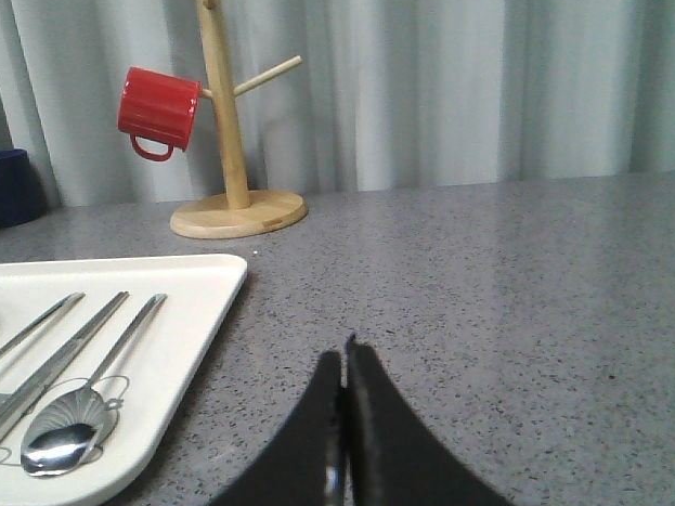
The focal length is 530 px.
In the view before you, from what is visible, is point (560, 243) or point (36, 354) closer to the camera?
point (36, 354)

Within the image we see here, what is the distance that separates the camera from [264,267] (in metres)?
0.46

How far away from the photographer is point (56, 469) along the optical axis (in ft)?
0.81

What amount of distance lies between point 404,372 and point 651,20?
55.2 centimetres

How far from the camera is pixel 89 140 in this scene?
2.216 ft

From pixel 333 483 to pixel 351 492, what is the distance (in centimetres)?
2.7

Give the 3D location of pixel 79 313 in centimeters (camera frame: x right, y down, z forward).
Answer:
(-19.0, 4.4, 39.6)

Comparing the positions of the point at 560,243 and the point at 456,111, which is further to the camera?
the point at 456,111

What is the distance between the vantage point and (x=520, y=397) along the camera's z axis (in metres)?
0.27

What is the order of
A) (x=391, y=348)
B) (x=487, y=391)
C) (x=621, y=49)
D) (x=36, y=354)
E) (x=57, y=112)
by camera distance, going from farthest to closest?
(x=57, y=112) → (x=621, y=49) → (x=36, y=354) → (x=391, y=348) → (x=487, y=391)

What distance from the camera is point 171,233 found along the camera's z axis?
1.826ft

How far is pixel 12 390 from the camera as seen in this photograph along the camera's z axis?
12.33 inches

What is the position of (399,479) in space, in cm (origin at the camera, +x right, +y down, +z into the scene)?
(0.8, 2.8, 6.8)

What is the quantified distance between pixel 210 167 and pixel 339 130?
17.1 cm

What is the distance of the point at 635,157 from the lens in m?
0.66

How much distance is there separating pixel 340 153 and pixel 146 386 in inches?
17.04

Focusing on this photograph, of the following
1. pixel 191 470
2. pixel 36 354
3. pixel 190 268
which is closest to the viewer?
pixel 191 470

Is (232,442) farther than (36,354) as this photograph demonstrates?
No

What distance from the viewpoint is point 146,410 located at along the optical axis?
0.935ft

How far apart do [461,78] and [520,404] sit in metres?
0.46

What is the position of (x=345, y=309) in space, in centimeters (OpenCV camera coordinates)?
(0.5, 4.0, 37.5)

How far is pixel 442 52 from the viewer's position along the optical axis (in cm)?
61.6

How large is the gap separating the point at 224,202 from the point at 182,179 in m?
0.10
